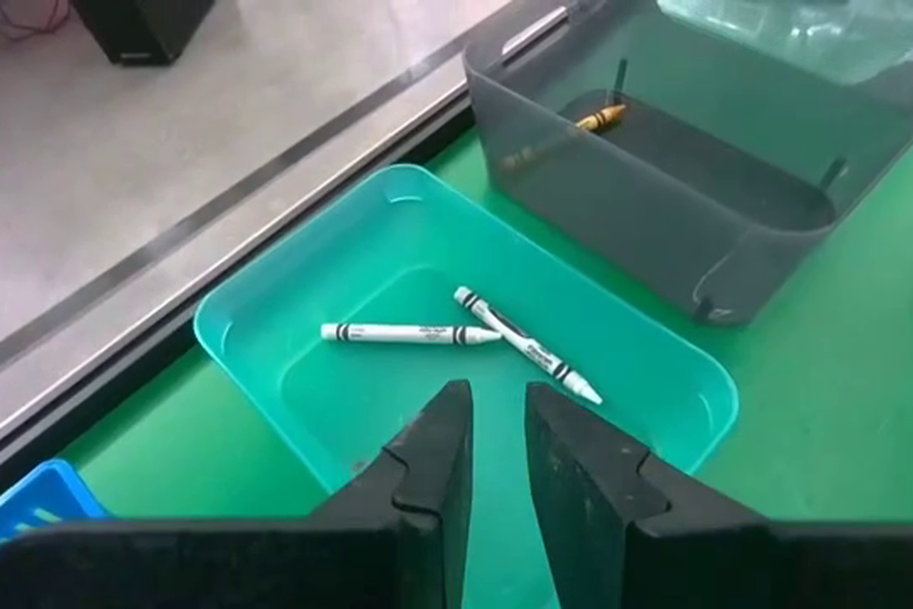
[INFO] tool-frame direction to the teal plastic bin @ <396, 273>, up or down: Down.
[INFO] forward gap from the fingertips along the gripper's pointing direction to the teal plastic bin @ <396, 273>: 20 cm.
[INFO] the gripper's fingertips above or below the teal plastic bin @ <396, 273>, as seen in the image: Below.
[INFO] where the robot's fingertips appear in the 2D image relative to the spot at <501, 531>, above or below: Above.
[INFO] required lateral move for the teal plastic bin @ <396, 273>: Left.
